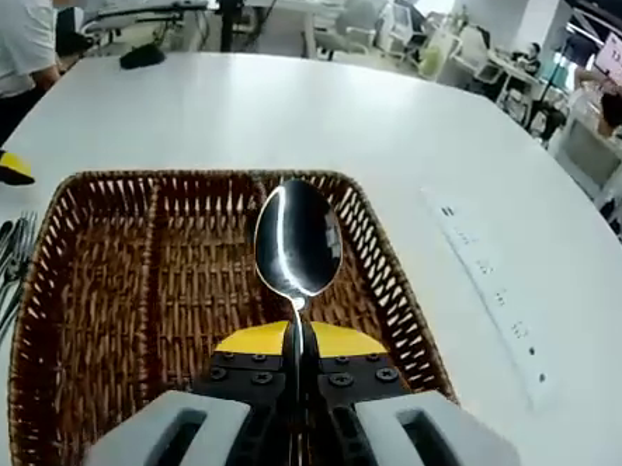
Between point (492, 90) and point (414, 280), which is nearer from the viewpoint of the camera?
point (414, 280)

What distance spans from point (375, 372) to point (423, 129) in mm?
488

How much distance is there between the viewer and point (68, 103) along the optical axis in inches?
12.78

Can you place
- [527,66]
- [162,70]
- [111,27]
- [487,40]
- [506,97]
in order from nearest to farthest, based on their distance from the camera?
[162,70]
[111,27]
[487,40]
[527,66]
[506,97]

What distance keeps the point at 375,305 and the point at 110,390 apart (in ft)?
0.670

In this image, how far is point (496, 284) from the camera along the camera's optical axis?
10.86 inches

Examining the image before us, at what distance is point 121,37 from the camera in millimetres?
2306

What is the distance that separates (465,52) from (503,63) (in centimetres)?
48.0

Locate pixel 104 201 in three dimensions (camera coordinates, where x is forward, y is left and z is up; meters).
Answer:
(0.210, 0.177, 0.022)

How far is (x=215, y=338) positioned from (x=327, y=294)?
0.300 feet

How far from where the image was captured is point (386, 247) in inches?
8.34

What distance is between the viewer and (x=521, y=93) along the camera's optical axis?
2.891m

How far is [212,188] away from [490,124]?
70.5 centimetres

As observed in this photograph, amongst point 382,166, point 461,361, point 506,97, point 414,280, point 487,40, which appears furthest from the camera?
point 506,97

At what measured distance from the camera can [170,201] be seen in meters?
0.229

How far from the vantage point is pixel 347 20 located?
241.5cm

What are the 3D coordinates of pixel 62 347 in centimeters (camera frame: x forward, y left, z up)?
(14.2, 17.1, -8.9)

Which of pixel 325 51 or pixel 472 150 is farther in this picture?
pixel 325 51

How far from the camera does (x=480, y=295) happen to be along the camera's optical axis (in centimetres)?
26.3

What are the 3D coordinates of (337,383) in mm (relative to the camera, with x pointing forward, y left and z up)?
(77, -8, -43)

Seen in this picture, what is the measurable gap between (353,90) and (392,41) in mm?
3659

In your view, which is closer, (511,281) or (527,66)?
(511,281)

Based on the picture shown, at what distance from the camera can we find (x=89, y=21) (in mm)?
1836
